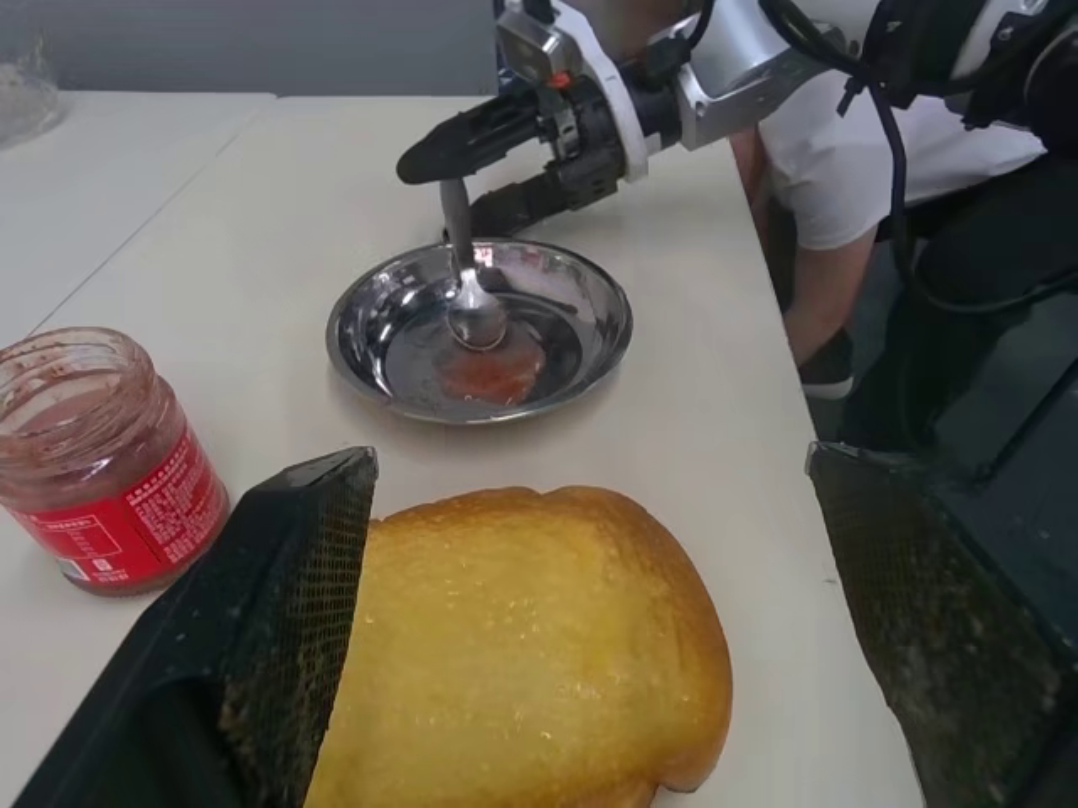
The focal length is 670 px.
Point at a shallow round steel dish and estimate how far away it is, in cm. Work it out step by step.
Position in the image: (388, 335)
Endpoints: (327, 332), (630, 332)
Span in pixels = 630 - 327 = 303 px
True span ≈ 13.4 cm
Depth = focal length · true span / span in pixels = 670 · 13.4 / 303 = 29.6 cm
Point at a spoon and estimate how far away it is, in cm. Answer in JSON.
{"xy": [477, 312], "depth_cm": 32.5}
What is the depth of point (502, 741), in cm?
17.0
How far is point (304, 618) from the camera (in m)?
0.070
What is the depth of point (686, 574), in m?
0.196
